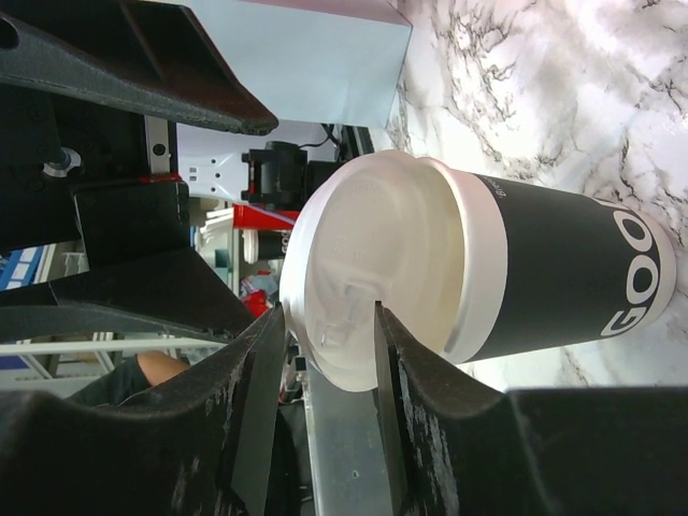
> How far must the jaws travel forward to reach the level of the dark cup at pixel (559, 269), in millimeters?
11 millimeters
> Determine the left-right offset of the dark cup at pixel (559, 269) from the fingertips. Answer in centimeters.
Right by 8.1 centimeters
